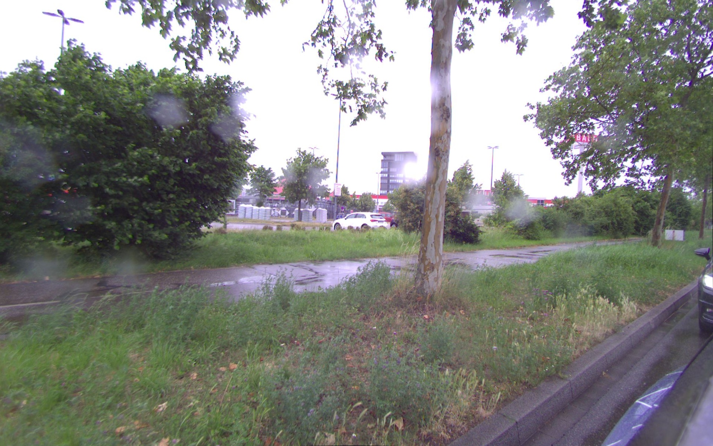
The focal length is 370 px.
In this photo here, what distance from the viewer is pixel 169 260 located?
884cm

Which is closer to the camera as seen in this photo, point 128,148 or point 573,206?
point 128,148

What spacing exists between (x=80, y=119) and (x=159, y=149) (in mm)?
1622

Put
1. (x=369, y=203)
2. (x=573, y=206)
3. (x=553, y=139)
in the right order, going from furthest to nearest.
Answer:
(x=369, y=203)
(x=573, y=206)
(x=553, y=139)

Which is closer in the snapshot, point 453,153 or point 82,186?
point 453,153

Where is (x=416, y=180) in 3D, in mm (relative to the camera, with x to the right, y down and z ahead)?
(3273, -1851, 18503)

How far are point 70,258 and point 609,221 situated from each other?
118 feet

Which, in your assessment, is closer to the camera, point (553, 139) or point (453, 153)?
point (453, 153)

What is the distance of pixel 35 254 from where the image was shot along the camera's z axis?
9219 mm

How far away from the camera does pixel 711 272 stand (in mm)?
5062

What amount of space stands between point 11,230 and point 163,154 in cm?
328

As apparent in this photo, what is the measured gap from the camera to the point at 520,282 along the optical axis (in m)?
7.60

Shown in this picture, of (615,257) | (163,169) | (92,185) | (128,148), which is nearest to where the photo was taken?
(92,185)

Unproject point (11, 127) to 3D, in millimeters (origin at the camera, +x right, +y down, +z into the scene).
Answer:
(-7420, -1907, 8042)

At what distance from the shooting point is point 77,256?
8.09 meters

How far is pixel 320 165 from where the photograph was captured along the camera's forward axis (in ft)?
122

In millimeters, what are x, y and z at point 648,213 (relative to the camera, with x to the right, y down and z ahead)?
(31018, -475, 38515)

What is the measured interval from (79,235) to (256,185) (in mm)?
49311

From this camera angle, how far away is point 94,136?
26.1 feet

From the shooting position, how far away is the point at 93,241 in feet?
28.1

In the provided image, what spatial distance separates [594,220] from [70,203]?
33.4 metres

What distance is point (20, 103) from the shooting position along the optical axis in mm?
8148

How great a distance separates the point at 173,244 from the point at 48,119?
394 cm
